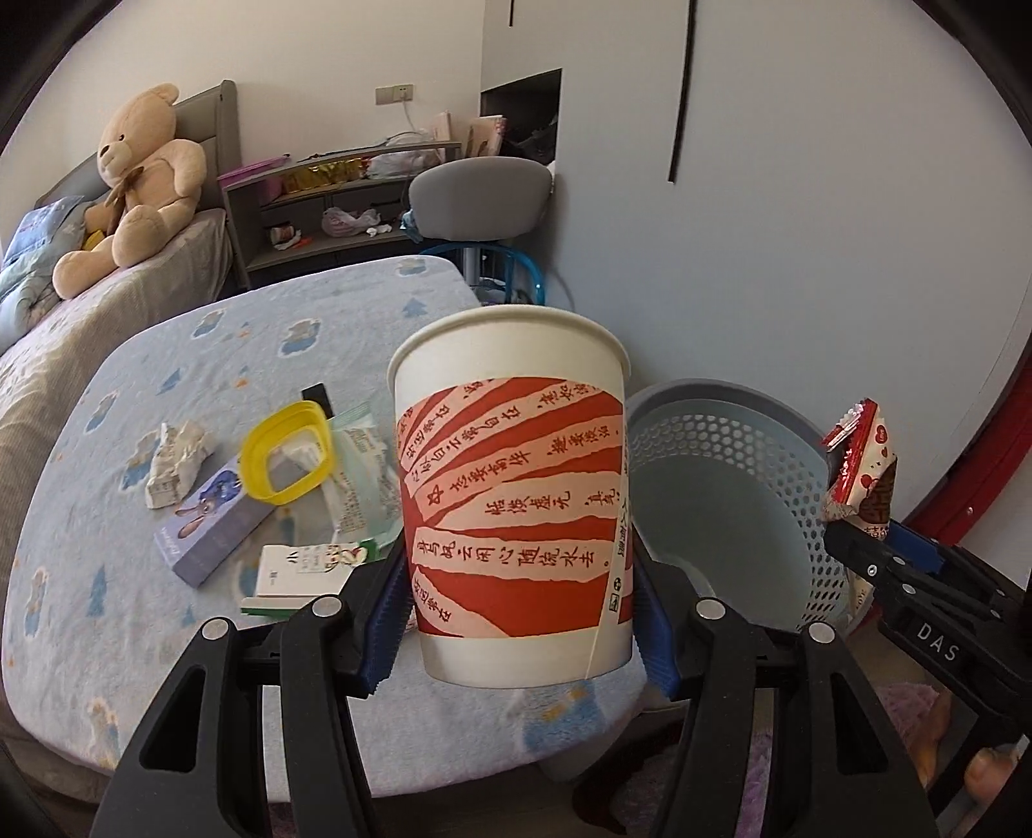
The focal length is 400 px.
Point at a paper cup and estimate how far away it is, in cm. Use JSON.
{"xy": [507, 397], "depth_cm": 8.4}
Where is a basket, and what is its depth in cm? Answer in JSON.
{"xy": [729, 469], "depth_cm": 39.4}
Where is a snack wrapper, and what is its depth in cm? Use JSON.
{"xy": [858, 443], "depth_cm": 12.1}
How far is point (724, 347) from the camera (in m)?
0.48
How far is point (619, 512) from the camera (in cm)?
8.8
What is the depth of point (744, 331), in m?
0.44
